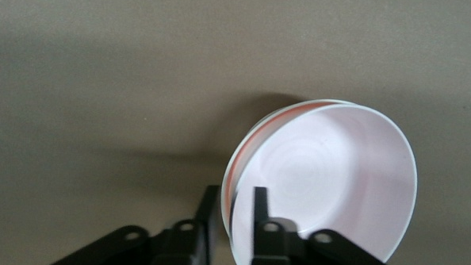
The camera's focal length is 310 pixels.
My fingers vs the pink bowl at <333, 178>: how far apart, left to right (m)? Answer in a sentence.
To line the gripper up with the pink bowl at <333, 178>, it needs to move 0.065 metres right.

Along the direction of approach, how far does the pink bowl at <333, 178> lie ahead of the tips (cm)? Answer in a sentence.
Counting only the direction the gripper points, the pink bowl at <333, 178> is ahead of the jaw tips by 5.5 centimetres.

